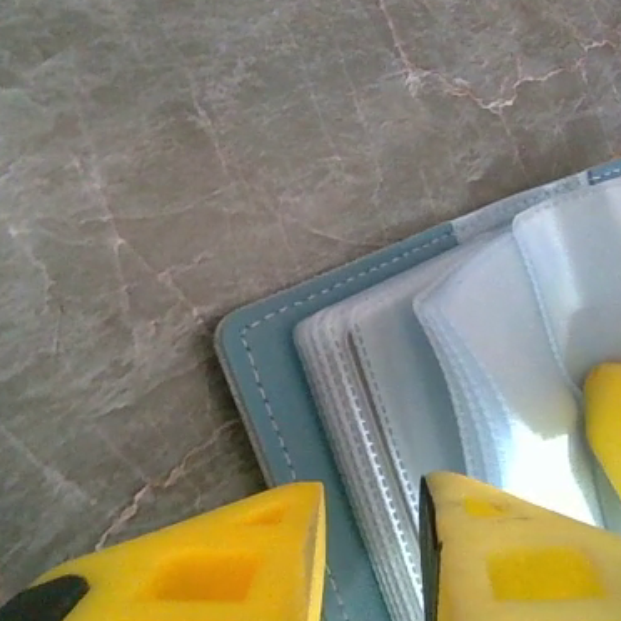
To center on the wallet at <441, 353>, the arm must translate right.
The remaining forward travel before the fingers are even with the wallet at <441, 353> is 3 centimetres.
